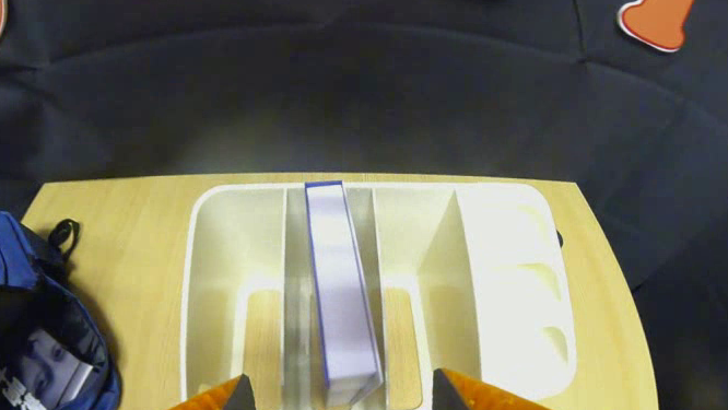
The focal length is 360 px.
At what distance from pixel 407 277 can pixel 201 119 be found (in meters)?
0.362

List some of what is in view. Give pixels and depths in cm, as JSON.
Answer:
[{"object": "bookshelf", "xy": [500, 289], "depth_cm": 28.6}]

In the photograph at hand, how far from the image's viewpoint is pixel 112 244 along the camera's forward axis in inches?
17.82

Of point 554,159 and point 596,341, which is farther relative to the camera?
point 554,159

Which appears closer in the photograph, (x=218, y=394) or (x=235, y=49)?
(x=218, y=394)

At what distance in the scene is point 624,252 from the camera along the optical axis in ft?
2.373

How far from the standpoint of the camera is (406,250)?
1.336 feet

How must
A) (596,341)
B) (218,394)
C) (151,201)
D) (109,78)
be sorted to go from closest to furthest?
(218,394) → (109,78) → (596,341) → (151,201)

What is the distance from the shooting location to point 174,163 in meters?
0.508

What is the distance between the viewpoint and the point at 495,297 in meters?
0.282

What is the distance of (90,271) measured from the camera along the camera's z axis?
0.414 metres

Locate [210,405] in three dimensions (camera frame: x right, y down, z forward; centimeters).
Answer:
(-5.6, 8.5, 10.2)

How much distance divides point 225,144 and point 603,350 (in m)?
0.671

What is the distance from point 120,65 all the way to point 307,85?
0.741 feet

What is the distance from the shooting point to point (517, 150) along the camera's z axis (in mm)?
525

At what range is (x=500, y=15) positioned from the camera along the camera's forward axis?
293 mm

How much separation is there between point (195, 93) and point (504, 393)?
0.437 metres

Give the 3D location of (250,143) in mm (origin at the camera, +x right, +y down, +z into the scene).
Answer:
(-161, -103, 483)
